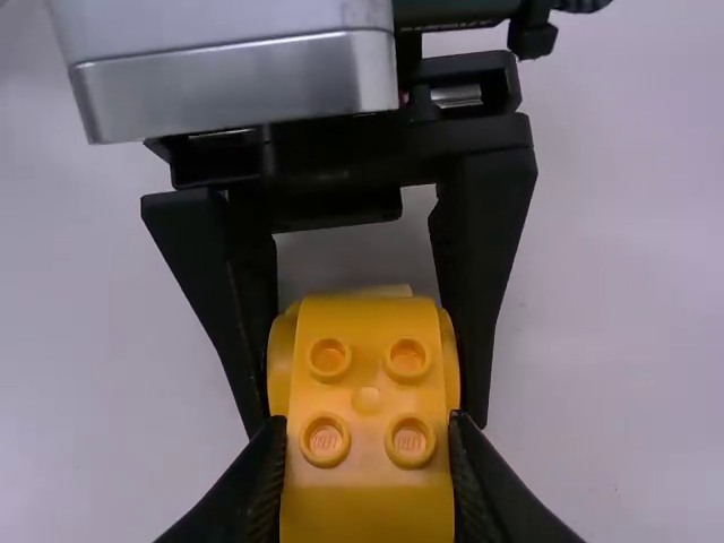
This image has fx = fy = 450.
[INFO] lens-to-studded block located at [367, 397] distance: 8.9 cm
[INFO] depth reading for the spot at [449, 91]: 11.2 cm
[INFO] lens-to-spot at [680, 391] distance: 14.6 cm
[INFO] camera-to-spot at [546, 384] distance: 15.0 cm
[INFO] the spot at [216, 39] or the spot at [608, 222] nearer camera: the spot at [216, 39]
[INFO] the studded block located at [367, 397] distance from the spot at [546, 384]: 8.7 cm
